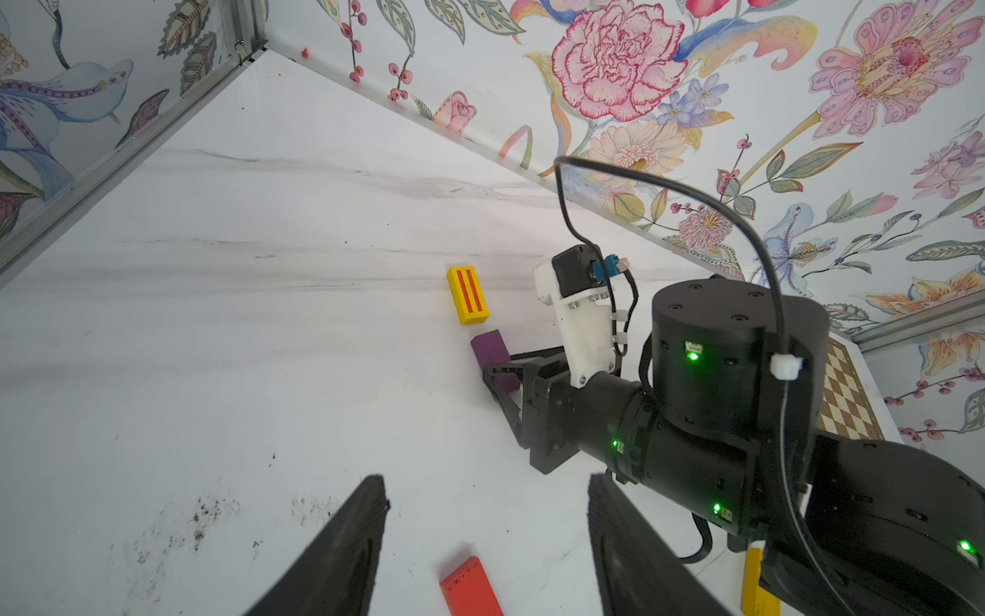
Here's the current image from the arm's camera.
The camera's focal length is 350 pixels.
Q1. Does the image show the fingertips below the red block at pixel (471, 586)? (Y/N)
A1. N

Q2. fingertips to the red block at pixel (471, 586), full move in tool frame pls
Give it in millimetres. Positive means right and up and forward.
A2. (-12, -189, 68)

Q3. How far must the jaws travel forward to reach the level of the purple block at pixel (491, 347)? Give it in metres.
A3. 0.220

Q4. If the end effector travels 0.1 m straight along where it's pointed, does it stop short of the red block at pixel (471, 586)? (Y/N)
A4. N

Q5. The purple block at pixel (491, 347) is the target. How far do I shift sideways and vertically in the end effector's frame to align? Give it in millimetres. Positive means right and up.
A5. (4, -103)

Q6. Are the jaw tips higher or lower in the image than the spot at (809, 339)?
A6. lower

